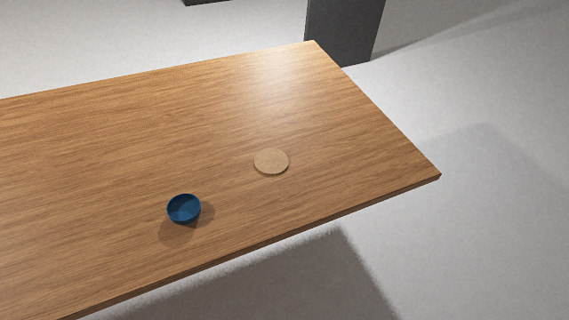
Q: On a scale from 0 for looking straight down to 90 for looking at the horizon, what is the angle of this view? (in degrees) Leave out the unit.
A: 42
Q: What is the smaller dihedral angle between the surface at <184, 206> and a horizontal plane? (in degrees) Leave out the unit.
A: 0
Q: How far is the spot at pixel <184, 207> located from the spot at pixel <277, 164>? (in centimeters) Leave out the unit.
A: 27.3
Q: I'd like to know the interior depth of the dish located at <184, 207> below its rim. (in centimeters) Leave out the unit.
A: 1.6
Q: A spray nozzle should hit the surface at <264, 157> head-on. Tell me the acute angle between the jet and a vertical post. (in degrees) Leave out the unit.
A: 0
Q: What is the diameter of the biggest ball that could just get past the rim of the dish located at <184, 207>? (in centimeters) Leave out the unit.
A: 7.6
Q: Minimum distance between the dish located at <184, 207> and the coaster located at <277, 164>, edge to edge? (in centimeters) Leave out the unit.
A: 18.1
